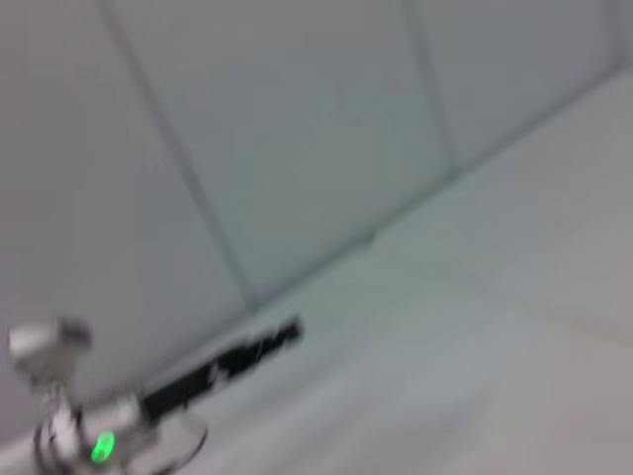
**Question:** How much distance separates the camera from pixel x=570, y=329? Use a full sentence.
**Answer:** Looking through the camera, pixel x=570, y=329 is about 55 cm away.

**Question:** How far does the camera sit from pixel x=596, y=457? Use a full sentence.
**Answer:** Measured from the camera, pixel x=596, y=457 is 43 cm away.

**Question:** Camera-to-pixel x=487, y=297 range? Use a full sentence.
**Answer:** The camera's distance to pixel x=487, y=297 comes out to 65 cm.

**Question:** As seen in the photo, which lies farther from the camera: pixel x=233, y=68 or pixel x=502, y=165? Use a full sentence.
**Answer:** For pixel x=233, y=68 versus pixel x=502, y=165, the deeper object is pixel x=502, y=165.

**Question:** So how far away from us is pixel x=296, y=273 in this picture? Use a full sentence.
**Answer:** The camera sees pixel x=296, y=273 at a depth of 90 cm.

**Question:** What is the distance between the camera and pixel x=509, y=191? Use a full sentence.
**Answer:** The scene depth at pixel x=509, y=191 is 84 cm.

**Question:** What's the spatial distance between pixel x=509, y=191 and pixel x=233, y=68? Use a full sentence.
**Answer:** The distance separating pixel x=509, y=191 and pixel x=233, y=68 is roughly 41 cm.

